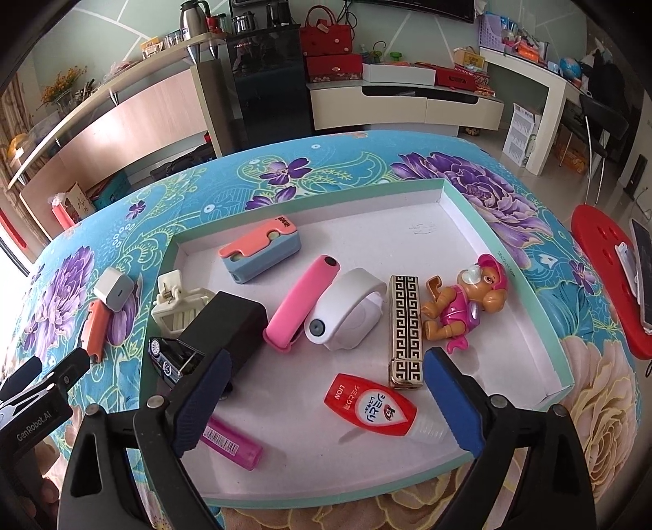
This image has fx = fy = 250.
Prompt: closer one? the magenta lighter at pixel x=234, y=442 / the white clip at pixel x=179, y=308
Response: The magenta lighter, I think.

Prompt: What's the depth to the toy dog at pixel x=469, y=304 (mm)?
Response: 144 millimetres.

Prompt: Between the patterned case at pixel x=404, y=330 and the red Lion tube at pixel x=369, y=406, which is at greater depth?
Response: The patterned case is the farther one.

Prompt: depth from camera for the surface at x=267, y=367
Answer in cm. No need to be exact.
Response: Its depth is about 16 centimetres.

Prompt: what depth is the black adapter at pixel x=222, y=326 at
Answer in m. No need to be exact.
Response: Maybe 0.14 metres.

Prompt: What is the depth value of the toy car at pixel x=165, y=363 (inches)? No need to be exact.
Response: It's 5 inches away.

